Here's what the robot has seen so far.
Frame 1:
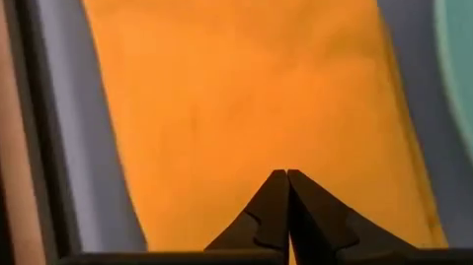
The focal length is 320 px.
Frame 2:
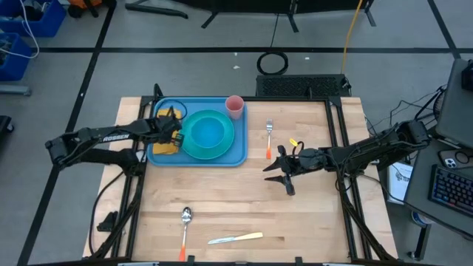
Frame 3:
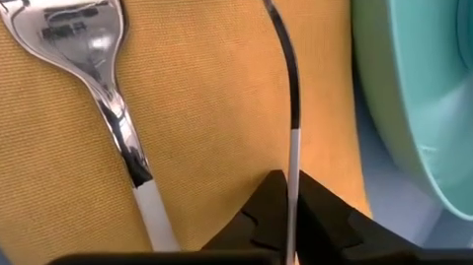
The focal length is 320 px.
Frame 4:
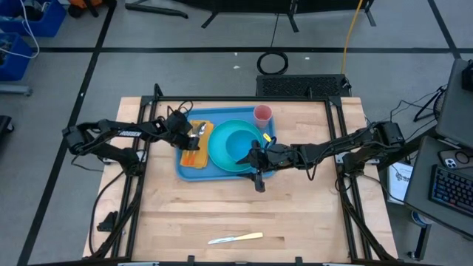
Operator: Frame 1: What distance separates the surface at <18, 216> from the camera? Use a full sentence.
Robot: Measured from the camera, the surface at <18, 216> is 139 mm away.
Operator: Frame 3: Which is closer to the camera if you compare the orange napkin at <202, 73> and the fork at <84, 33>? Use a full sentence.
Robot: Looking at the orange napkin at <202, 73> and the fork at <84, 33>, the camera sits closer to the fork.
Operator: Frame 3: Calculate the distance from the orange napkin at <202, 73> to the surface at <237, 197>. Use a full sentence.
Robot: distance from the orange napkin at <202, 73> to the surface at <237, 197> is roughly 42 mm
